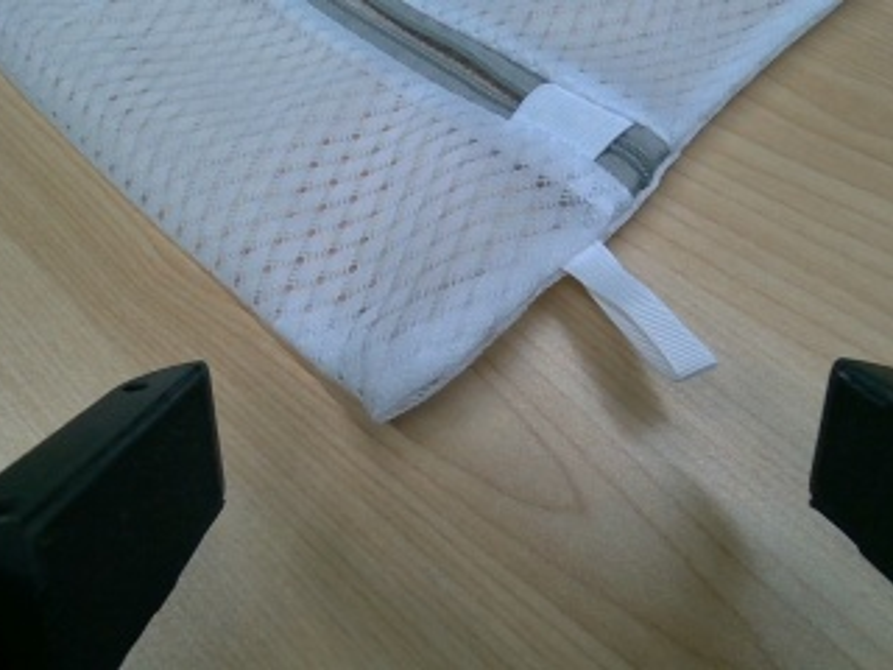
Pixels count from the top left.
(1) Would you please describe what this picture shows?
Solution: A white mesh bag with a grey zipper and a white fabric loop lies on a light wood-grain surface, with two black gripper fingers at the left and right edges of the view.
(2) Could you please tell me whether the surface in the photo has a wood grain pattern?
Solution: Yes, it does.
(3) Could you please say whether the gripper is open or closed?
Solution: The gripper is open.
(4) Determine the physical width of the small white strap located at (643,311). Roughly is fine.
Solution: 1 cm.
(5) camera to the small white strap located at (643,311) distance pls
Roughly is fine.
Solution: 12 cm.
